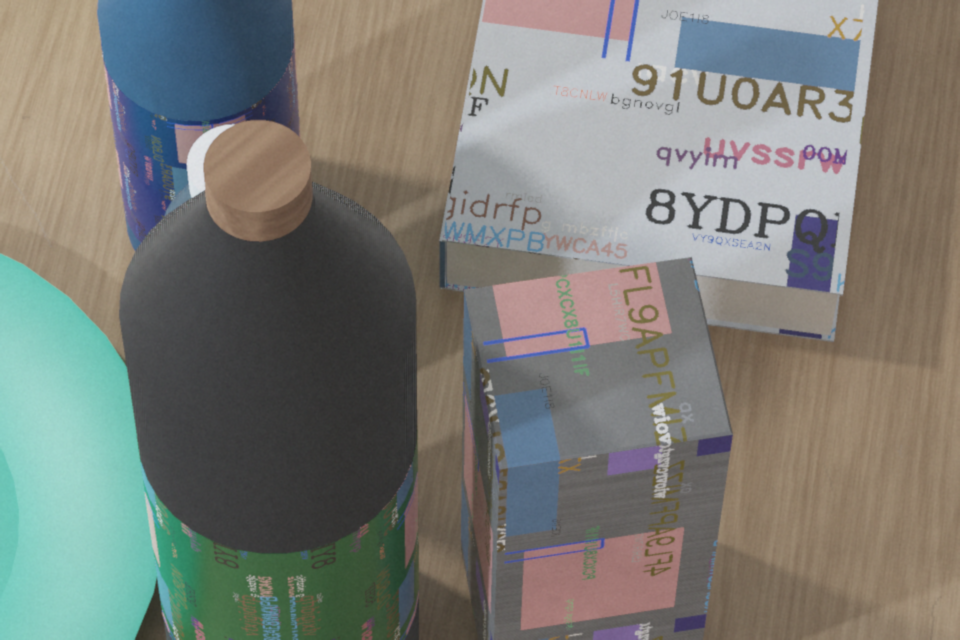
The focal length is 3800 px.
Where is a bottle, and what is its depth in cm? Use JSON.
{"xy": [276, 404], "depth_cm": 109.7}
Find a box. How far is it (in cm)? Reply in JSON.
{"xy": [592, 455], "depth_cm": 115.6}
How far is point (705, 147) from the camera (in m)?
1.385
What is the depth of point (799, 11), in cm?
141.5
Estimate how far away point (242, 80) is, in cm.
127.8
